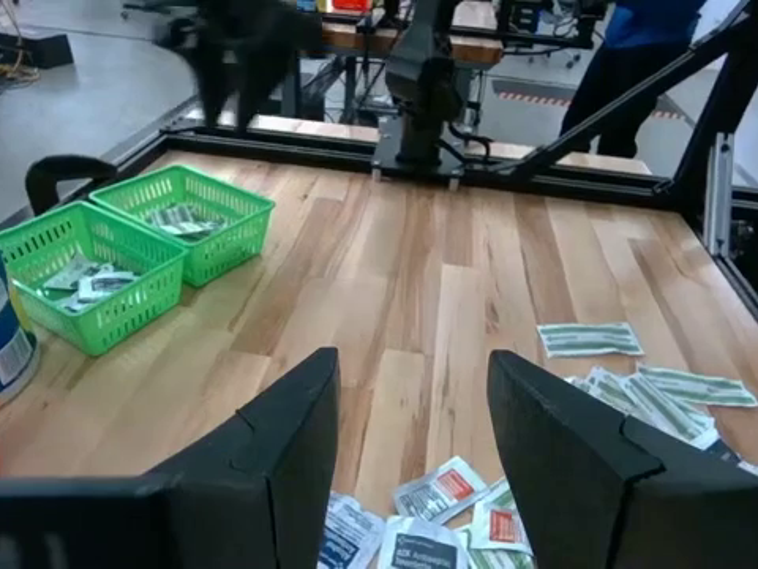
<question>If the white packet at <433, 497> were spun around to face directly toward the green-and-white strip packet at <570, 340>, which side of the picture would it be facing, right or left?</question>
<answer>Right</answer>
<question>If some code reports x(the white packet at <433, 497>) < x(the green-and-white strip packet at <570, 340>) for this photo, which way across the image, right or left, does its x-axis run?</question>
<answer>Right</answer>
